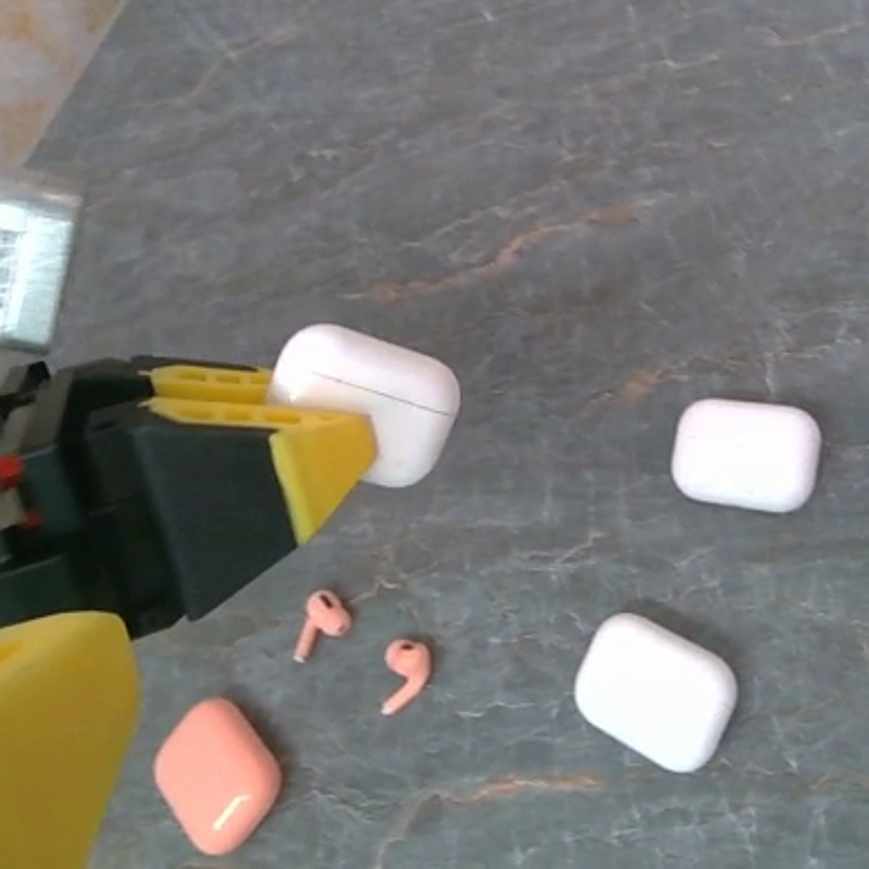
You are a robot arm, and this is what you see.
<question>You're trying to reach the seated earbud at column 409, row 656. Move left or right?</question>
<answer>left</answer>
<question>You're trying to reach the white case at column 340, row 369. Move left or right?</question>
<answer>left</answer>
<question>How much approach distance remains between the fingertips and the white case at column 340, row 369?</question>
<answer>approximately 0.166 metres</answer>
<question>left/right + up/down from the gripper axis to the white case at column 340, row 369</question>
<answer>left by 0.069 metres; down by 0.058 metres</answer>
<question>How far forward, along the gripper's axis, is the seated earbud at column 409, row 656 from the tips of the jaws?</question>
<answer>approximately 0.207 metres</answer>
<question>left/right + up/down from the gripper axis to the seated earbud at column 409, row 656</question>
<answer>left by 0.068 metres; down by 0.222 metres</answer>
